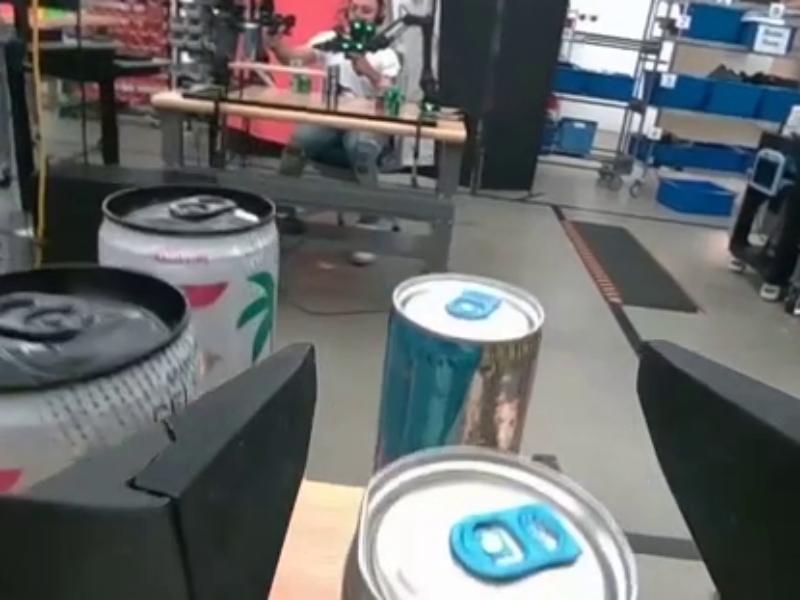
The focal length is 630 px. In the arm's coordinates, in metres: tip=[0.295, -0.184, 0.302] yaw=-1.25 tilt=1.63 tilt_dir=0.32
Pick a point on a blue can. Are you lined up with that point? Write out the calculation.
Blue can: pixel (490, 537)
Going straight down, the gripper lands at: (466, 522)
Offset right in the picture ≈ 0.005 m
Offset up in the picture ≈ -0.001 m
Picture right, in the arm's axes = (cos(yaw), sin(yaw)) = (cos(-1.25), sin(-1.25)) = (0.315, -0.949)
Picture up, in the arm's axes = (-sin(yaw), cos(yaw)) = (0.949, 0.315)
Move = offset right × picture right + offset up × picture up = 0.005 × (0.315, -0.949) + (-0.001) × (0.949, 0.315) = (0.001, -0.005) m
Target = tip + move = (0.295, -0.184) + (0.001, -0.005) = (0.296, -0.189) m
Distance to move = √(0.001² + (-0.005)²) = 0.005 m
Lined up (within 0.02 m)? 0.005 < 0.02, so yes
